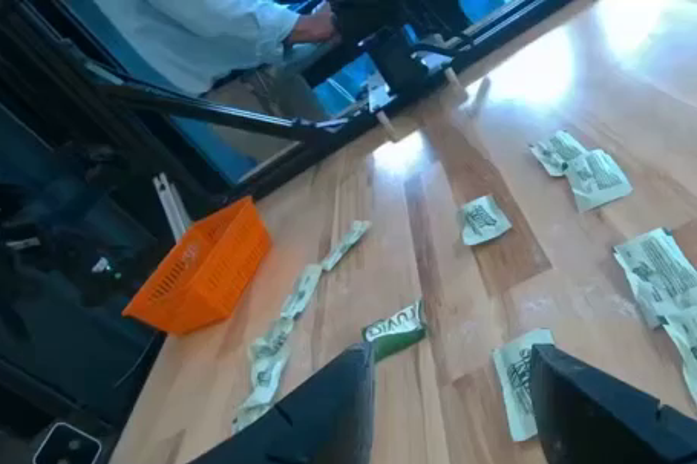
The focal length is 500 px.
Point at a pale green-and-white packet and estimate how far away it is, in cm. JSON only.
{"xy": [670, 288], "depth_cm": 24.4}
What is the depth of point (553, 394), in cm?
9.1
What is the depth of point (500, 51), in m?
0.653
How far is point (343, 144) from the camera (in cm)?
72.9
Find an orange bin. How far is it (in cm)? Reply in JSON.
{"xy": [186, 297], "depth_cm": 47.5}
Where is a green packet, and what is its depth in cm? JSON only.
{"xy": [394, 331], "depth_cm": 33.1}
